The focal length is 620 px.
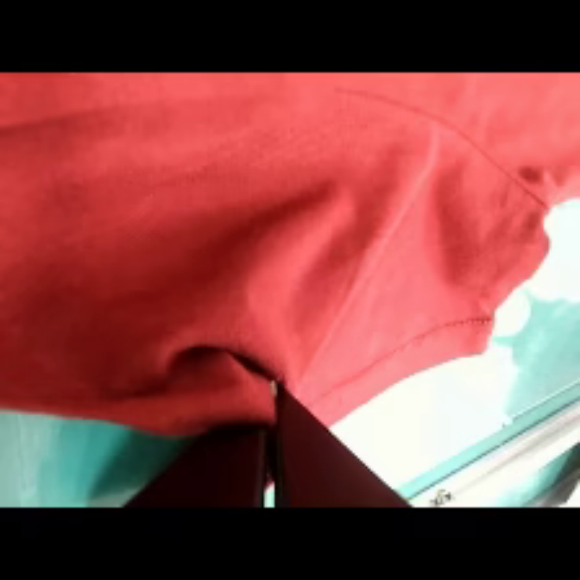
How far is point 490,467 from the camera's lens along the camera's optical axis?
1.360 feet

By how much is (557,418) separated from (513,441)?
0.054 metres

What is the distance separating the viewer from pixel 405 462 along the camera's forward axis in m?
0.343

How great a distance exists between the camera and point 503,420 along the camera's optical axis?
40.3 centimetres

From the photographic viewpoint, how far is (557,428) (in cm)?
45.8

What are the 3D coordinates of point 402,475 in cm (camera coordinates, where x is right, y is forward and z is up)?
(7.4, 35.0, -9.9)

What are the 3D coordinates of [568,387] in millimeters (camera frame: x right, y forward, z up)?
(212, 442, -62)

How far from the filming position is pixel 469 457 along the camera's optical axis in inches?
15.75

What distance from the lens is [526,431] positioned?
43.8 centimetres

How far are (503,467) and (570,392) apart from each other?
81 millimetres

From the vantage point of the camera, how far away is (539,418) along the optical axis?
0.442 m

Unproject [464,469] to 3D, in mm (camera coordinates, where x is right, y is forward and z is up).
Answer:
(124, 397, -109)

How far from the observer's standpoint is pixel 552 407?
0.448 metres

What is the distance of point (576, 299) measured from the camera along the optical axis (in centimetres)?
36.4
